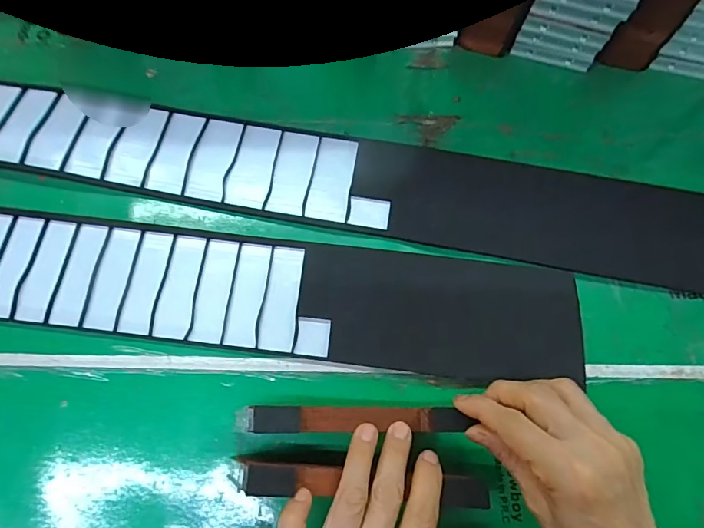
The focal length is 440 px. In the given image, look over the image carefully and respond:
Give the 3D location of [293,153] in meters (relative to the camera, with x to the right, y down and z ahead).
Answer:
(-0.056, -0.103, 0.405)

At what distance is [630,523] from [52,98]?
549mm

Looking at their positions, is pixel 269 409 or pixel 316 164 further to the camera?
pixel 316 164

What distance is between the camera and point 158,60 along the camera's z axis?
44.5 cm

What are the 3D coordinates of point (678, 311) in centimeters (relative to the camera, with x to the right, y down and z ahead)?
(26.6, 3.9, 38.6)

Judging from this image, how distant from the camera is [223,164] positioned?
394 millimetres

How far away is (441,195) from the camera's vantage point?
1.320ft

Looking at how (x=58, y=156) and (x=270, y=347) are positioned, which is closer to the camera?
(x=270, y=347)

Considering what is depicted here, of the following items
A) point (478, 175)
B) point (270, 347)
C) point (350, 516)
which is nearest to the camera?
point (350, 516)

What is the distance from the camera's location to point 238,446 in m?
0.313

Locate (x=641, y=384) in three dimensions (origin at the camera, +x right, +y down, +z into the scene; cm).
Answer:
(22.1, 9.3, 36.0)

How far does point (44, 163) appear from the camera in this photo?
37.1 cm

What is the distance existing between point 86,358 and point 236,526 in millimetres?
168

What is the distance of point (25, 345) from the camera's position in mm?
316

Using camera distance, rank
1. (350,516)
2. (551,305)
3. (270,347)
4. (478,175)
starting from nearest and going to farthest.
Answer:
(350,516), (270,347), (551,305), (478,175)

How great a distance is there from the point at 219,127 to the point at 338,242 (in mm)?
166

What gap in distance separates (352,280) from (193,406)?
6.17 inches

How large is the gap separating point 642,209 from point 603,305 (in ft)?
0.358

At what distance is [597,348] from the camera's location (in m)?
0.364

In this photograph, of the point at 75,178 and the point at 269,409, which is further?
the point at 75,178

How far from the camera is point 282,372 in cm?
33.4

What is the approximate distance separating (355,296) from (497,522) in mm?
186

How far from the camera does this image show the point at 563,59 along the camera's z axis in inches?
18.59
